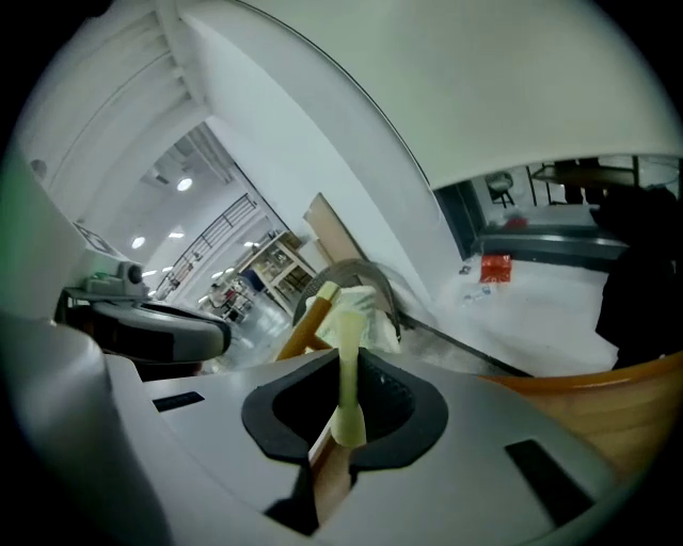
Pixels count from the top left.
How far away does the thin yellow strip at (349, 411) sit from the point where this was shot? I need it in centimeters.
about 9 cm
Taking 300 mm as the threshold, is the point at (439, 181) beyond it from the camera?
yes
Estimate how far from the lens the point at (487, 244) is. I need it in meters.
about 0.53 m
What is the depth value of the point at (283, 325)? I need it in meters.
about 1.75 m
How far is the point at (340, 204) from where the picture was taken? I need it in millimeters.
about 624 mm
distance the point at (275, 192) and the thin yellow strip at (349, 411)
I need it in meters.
about 1.77 m
